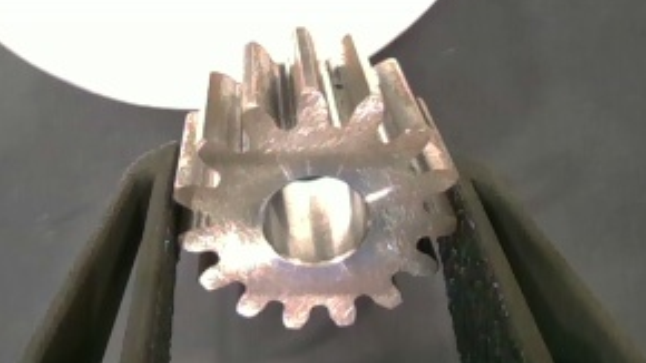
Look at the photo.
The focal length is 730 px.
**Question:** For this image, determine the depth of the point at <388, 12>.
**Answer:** about 175 mm

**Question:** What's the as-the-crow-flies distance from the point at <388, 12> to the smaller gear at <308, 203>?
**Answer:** about 77 mm

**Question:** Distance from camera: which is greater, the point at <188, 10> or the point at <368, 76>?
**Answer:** the point at <188, 10>

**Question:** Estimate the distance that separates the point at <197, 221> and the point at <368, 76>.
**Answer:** about 33 mm

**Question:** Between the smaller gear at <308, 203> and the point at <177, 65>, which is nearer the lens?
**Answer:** the smaller gear at <308, 203>

